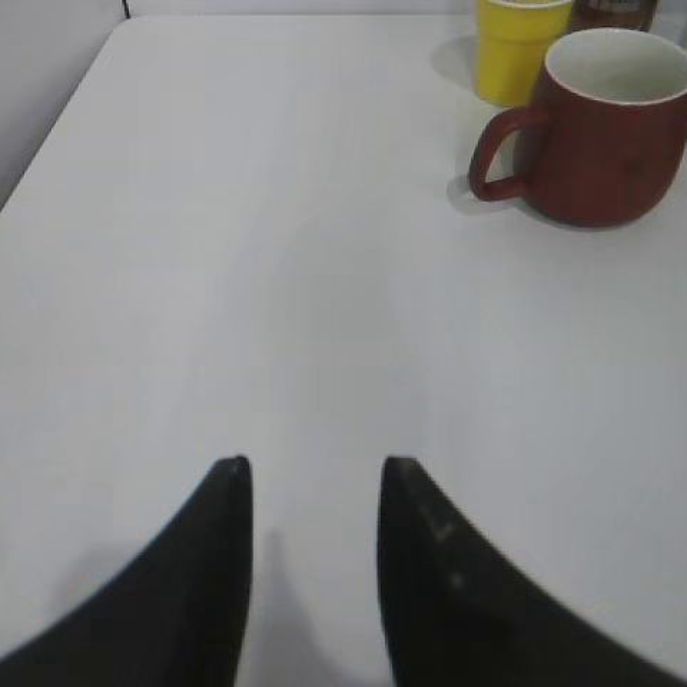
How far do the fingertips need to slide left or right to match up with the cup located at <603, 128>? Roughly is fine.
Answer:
6 in to the right
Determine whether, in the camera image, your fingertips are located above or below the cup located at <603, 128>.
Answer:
Below
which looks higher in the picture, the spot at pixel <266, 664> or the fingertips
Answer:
The fingertips
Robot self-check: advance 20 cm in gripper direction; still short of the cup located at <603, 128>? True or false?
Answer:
True
